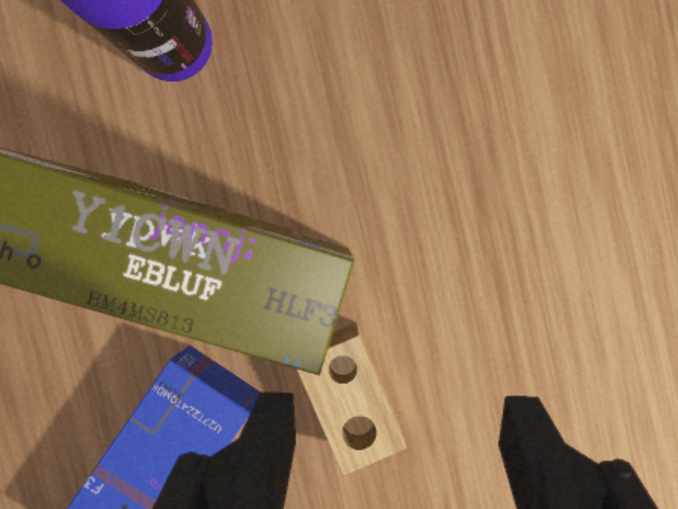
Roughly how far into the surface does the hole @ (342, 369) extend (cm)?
1.9
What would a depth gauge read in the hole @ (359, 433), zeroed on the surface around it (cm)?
2.3
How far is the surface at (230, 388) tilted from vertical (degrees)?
0
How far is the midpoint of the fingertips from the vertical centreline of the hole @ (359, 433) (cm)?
5.4
